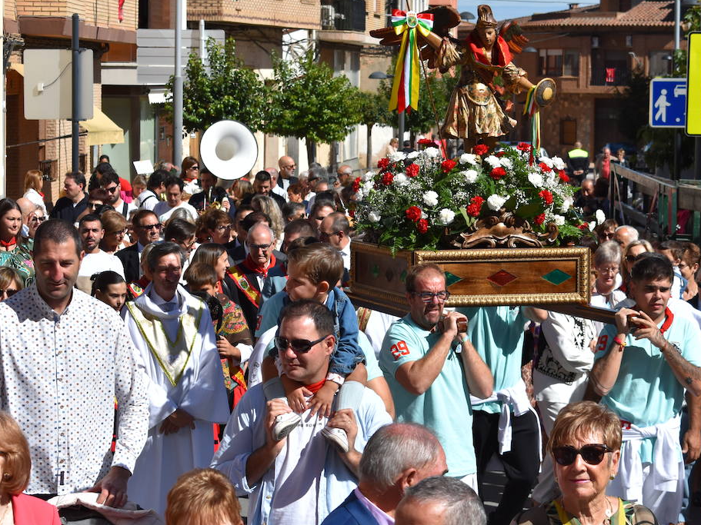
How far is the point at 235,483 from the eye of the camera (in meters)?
9.93

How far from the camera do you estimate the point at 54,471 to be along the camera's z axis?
10.7 meters

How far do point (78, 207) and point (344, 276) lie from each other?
9519mm

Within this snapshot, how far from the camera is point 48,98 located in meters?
28.8

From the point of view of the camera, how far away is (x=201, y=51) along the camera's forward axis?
56.9m

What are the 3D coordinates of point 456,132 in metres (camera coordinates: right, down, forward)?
(0.63, -0.77, 15.21)

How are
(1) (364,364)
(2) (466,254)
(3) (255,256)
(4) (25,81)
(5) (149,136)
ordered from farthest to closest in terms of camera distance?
(5) (149,136), (4) (25,81), (3) (255,256), (2) (466,254), (1) (364,364)

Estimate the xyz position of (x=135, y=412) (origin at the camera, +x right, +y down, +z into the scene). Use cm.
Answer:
(-92, 64, 1113)

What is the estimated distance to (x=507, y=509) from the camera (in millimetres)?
13718

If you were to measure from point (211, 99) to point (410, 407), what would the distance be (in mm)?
41263

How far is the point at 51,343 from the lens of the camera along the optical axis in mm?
10703

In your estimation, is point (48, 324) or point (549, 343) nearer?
point (48, 324)

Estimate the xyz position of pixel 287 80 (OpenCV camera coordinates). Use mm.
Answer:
(-1511, -4368, 61918)

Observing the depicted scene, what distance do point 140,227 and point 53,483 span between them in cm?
830

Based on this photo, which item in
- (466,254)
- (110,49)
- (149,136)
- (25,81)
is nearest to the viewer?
(466,254)

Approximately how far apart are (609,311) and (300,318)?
3.49 metres

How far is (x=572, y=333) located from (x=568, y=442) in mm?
5872

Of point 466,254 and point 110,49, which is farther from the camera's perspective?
point 110,49

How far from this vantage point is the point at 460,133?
15.2m

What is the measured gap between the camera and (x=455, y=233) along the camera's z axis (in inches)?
519

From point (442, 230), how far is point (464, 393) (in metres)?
1.21

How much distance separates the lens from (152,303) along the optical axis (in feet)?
41.9

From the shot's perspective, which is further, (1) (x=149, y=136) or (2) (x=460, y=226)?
(1) (x=149, y=136)
